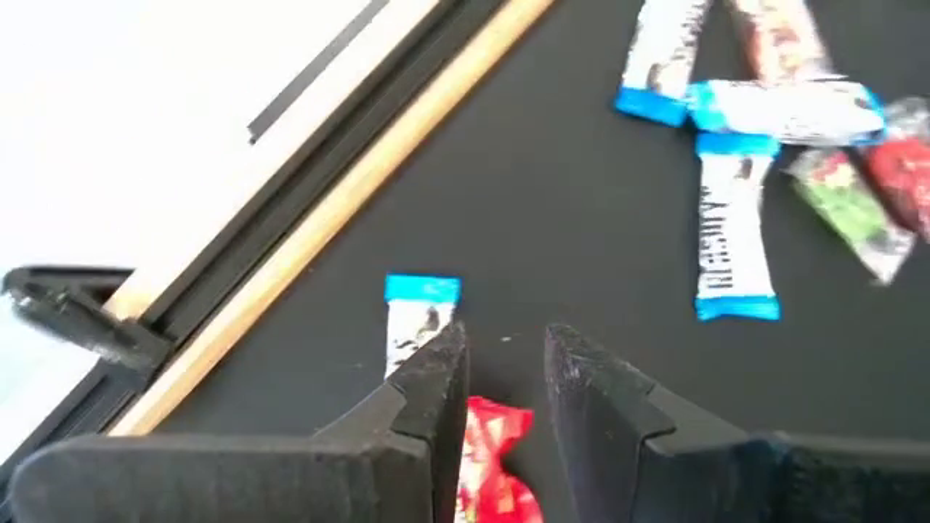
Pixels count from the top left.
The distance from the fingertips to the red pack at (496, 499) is 131 millimeters.
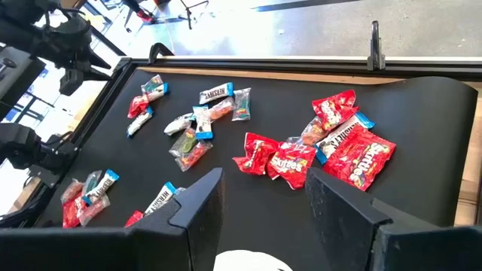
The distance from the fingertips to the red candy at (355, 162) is 259 millimeters.
